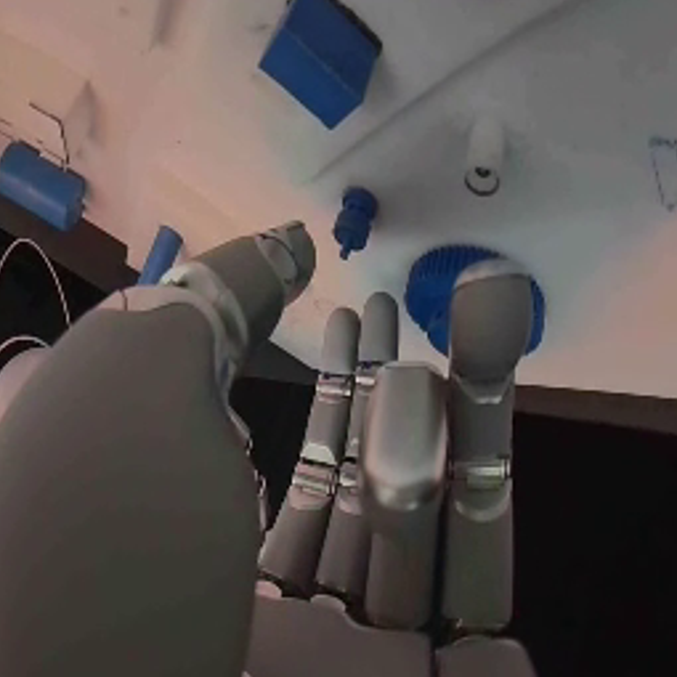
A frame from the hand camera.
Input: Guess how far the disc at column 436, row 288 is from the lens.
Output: about 5.6 inches
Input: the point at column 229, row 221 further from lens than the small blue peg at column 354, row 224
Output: yes
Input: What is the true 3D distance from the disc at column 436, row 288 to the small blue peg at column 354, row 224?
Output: about 1.6 inches
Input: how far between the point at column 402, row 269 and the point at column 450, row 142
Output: about 2.7 inches
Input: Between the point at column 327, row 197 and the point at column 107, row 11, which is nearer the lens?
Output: the point at column 107, row 11
